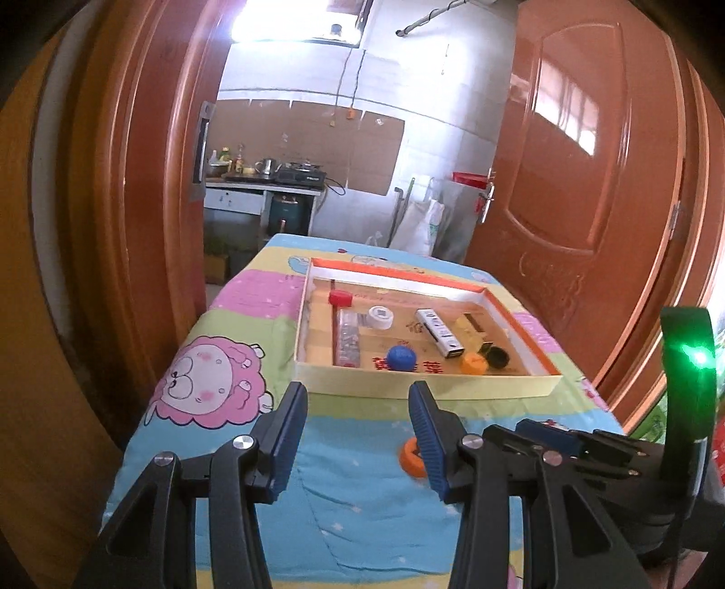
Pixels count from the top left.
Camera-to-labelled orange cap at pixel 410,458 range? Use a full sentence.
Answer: The camera's distance to the labelled orange cap at pixel 410,458 comes out to 0.173 m.
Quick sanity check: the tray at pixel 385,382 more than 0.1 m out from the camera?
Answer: Yep
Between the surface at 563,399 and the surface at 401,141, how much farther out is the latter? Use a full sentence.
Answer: The distance from the camera to the surface at 401,141 exceeds that to the surface at 563,399 by 1.560 m.
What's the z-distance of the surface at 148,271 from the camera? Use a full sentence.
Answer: In camera coordinates, the surface at 148,271 has a depth of 0.177 m.
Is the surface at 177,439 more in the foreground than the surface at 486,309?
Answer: Yep
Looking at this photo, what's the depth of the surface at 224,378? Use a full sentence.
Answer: The camera's distance to the surface at 224,378 comes out to 0.208 m.
